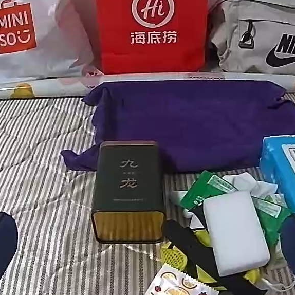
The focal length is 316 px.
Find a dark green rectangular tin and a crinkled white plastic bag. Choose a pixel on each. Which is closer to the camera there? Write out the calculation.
Dark green rectangular tin: at (127, 192), depth ≈ 34.2 cm
Crinkled white plastic bag: at (22, 10), depth ≈ 52.9 cm
Depths: 34.2 < 52.9
Closer: dark green rectangular tin
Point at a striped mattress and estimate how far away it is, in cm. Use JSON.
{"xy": [32, 179], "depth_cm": 44.1}
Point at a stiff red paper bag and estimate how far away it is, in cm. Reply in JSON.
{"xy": [153, 10], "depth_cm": 60.6}
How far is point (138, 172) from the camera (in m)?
0.369
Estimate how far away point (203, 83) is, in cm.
60.4
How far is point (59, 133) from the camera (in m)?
0.532
